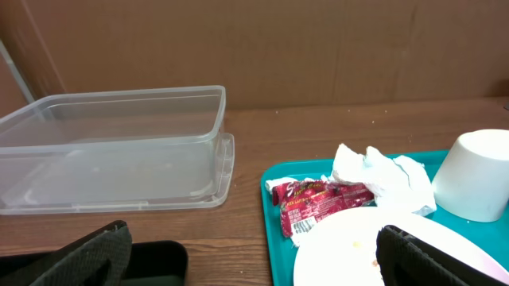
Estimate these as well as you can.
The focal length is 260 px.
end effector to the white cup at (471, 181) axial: 16.5 cm
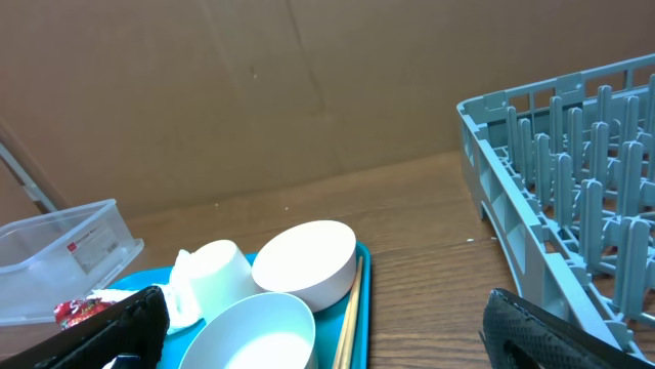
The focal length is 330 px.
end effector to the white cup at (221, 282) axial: 18.6 cm
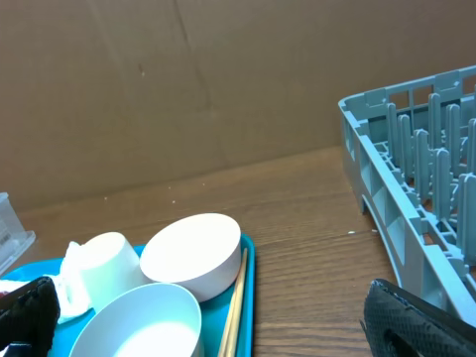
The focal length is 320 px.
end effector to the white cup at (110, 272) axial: 18.7 cm
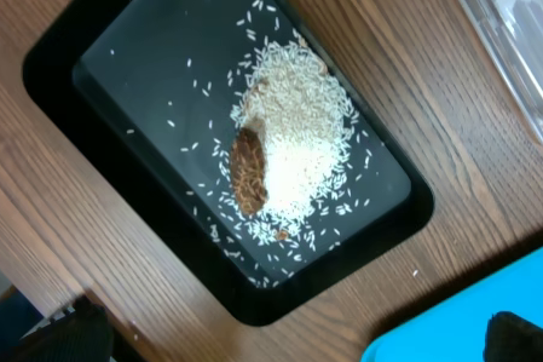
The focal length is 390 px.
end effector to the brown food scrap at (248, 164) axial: 19.9 cm
